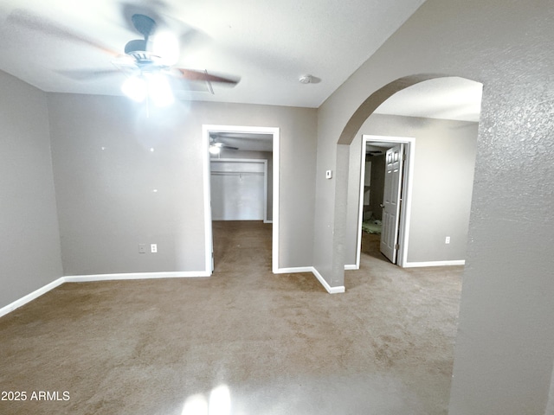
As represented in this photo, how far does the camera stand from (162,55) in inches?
57.8

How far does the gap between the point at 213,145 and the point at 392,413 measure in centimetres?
534

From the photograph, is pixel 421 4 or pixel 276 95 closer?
pixel 421 4

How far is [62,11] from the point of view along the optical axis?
1.35 metres

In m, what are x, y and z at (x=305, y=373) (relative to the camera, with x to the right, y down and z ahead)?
(0.20, 1.17, 1.50)

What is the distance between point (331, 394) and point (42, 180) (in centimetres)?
365

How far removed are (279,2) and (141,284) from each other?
3207 mm

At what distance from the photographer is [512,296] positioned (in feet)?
2.69

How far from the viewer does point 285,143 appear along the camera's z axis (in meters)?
2.98

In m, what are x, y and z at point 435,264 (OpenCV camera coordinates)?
(2.60, 0.94, 3.49)

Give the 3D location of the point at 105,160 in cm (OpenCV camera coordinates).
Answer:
(-220, -60, 273)

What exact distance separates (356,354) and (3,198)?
11.6 feet

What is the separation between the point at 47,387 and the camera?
4.50 feet

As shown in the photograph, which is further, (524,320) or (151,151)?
(151,151)

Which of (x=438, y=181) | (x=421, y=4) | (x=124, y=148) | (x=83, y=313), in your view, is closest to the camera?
(x=421, y=4)

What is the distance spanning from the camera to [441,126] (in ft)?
10.7

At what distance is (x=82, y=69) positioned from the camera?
2039 millimetres

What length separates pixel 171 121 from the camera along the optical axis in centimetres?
278

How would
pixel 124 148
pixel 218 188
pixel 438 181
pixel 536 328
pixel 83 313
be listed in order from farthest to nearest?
pixel 218 188
pixel 438 181
pixel 124 148
pixel 83 313
pixel 536 328

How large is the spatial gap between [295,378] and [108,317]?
74.5 inches

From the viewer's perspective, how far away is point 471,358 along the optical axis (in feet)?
3.19

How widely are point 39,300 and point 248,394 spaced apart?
2.67m
